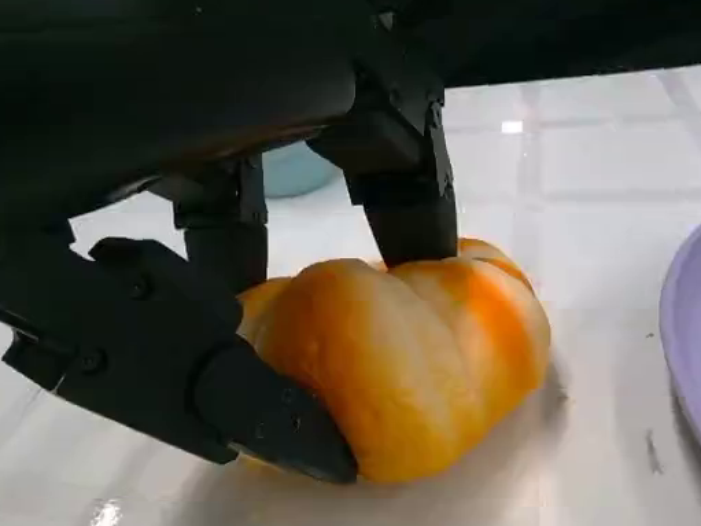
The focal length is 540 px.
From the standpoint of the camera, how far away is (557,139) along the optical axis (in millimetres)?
312

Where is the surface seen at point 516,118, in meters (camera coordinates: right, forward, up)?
(0.109, 0.350, 0.095)

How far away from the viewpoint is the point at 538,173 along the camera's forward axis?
28.3 centimetres

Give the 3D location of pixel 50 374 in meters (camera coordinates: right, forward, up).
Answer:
(-0.043, 0.078, -0.016)

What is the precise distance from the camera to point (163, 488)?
165 millimetres

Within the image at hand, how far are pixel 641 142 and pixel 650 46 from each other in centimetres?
28.1

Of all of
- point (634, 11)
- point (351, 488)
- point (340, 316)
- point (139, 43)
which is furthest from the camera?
point (634, 11)

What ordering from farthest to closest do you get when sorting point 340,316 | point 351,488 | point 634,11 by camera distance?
point 634,11 → point 351,488 → point 340,316

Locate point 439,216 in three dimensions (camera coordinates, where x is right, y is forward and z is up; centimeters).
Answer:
(2.3, 14.0, 1.2)

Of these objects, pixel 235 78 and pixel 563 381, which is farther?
pixel 563 381

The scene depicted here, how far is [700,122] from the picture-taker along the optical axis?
0.295 metres

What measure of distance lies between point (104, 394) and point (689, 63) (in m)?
0.592

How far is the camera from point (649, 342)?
0.174 meters

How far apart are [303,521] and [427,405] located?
0.057 m

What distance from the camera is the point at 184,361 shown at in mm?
91

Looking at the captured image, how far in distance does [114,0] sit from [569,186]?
24.7 centimetres

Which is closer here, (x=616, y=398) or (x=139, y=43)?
(x=139, y=43)

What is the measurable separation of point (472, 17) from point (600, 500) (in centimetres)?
47.9

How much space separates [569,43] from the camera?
1.664 feet

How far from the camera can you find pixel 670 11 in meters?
0.486

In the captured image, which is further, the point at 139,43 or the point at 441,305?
the point at 441,305

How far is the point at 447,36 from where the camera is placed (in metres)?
0.520

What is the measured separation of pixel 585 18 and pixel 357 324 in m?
0.503
